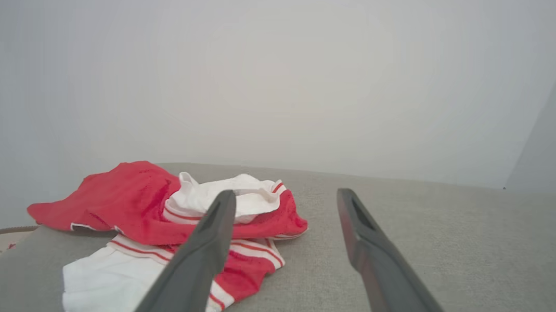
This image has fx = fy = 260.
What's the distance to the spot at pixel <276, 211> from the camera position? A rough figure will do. Roughly 27 cm
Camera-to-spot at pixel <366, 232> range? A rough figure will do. Roughly 8 cm
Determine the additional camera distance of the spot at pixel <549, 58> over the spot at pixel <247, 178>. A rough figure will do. Roughly 24 cm
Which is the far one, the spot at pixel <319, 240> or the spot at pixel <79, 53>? The spot at pixel <79, 53>
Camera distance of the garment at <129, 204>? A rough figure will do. Roughly 29 cm
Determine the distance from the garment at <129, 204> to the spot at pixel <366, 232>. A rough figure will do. Roughly 29 cm
